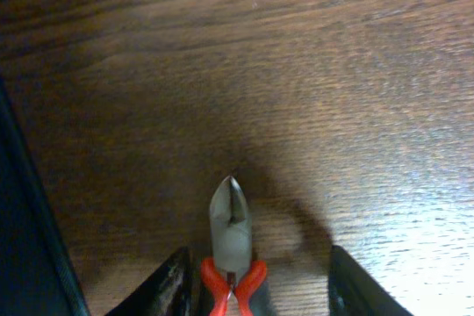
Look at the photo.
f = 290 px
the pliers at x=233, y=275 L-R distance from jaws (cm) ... 0.9 to the left
